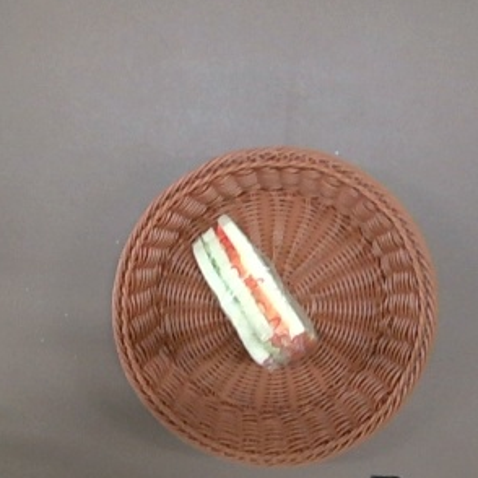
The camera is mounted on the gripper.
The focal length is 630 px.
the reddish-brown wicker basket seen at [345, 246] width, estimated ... 29.0 centimetres.
